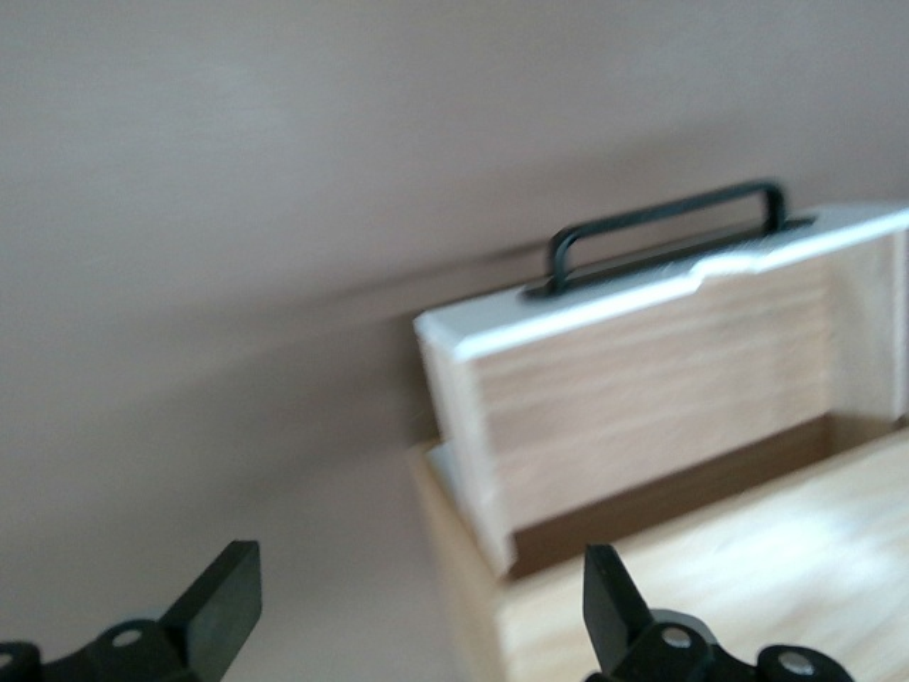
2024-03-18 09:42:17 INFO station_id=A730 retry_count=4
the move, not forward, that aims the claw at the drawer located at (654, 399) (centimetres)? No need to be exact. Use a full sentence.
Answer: Before approaching the drawer located at (654, 399), the arm must first move 15 cm right and 0 cm up.
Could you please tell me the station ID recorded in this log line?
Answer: A730
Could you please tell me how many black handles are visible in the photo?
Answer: One black handle
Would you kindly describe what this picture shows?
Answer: A slightly blurry view shows a light wooden drawer-like object with a white edge and a black handle, against a plain greyish-brown surface, with two black gripper fingers at the bottom.
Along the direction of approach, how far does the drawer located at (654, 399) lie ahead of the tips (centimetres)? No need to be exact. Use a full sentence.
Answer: The approach depth from the fingertips to the drawer located at (654, 399) is about 23 cm.
